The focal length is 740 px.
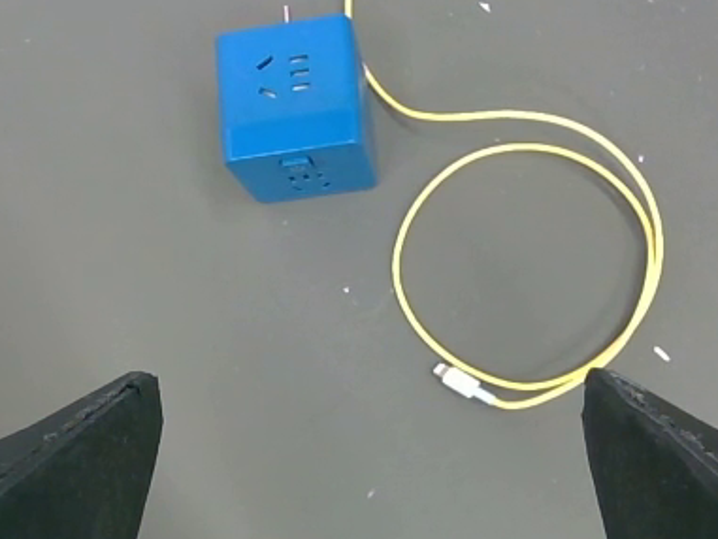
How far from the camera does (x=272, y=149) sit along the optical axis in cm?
30.2

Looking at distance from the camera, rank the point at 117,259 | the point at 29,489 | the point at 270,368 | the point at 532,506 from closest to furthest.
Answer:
the point at 29,489 → the point at 532,506 → the point at 270,368 → the point at 117,259

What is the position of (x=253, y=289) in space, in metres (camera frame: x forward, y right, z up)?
(0.352, -0.050, -0.010)

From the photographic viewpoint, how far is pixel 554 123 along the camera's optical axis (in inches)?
13.72

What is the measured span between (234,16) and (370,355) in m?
0.19

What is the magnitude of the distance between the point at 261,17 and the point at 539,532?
283 millimetres

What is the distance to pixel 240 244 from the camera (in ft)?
1.17

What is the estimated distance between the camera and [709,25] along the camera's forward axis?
1.140ft

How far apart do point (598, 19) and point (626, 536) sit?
0.29m

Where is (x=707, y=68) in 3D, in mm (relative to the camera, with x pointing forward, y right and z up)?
(343, 163, 94)

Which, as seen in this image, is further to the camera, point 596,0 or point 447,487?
point 596,0

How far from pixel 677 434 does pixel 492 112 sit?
264 mm

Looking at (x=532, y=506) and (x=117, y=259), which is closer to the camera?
(x=532, y=506)

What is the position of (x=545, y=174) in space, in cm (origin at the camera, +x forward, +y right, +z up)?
(34.4, 8.7, 4.4)

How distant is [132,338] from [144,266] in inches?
1.40

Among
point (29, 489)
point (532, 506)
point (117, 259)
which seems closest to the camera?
point (29, 489)

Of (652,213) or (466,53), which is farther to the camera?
(466,53)

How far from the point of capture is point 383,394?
0.33m

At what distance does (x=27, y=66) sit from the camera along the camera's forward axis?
39.6cm

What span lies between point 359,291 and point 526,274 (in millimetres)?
77

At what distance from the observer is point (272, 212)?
35.9cm

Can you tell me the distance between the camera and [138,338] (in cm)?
35.5

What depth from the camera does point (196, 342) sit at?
0.35 meters
